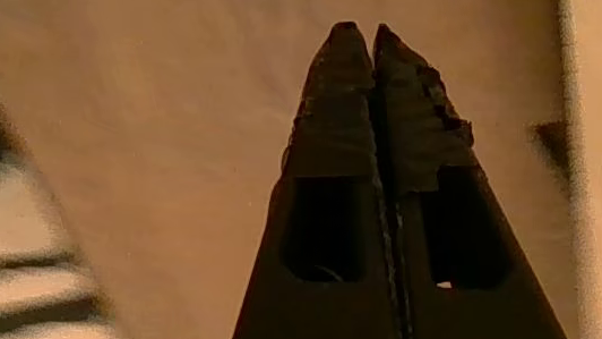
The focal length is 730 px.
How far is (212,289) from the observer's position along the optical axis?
71.3 centimetres

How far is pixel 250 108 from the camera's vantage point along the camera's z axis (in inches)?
24.26

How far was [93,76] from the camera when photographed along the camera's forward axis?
0.59m

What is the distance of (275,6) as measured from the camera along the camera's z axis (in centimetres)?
57.0

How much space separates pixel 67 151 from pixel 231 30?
0.18 m

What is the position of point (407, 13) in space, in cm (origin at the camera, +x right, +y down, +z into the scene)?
(8.6, -12.7, 58.2)

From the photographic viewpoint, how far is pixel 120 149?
2.052 ft

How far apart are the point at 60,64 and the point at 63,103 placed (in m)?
0.04

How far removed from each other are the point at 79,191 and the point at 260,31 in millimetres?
216

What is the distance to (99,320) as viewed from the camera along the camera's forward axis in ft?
2.35

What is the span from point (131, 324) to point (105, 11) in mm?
318

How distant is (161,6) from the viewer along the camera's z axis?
1.844 ft

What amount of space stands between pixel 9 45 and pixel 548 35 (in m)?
0.44

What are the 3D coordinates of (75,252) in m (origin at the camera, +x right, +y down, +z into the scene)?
(-0.206, 0.074, 0.674)

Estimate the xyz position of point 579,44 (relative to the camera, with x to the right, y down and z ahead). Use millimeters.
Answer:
(174, -78, 450)

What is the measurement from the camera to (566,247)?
2.370 ft

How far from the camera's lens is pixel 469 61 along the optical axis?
0.61 metres

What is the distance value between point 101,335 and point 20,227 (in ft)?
0.46
